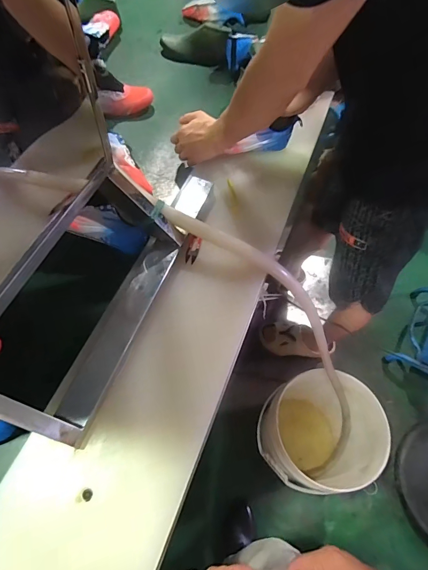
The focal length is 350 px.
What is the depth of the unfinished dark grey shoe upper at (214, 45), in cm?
105.1
